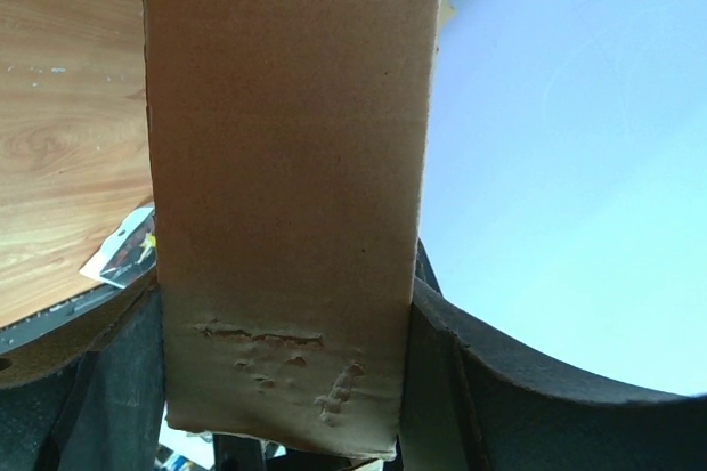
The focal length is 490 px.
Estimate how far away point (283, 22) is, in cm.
8.8
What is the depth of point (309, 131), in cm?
9.4
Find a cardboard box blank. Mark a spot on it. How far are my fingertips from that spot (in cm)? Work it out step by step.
Where the fingertips would meet: pixel (278, 260), depth ≈ 14.9 cm
Cardboard box blank: pixel (293, 6), depth ≈ 8.8 cm
Forward = object depth - fingertip depth = 8.8 - 14.9 = -6.1 cm
Right of the fingertips ≈ 0.3 cm
Down from the fingertips ≈ -5.2 cm
Distance = sqrt(forward^2 + right^2 + down^2) = sqrt((-6.1)^2 + 0.3^2 + (-5.2)^2) = 8.0 cm
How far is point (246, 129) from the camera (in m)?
0.095
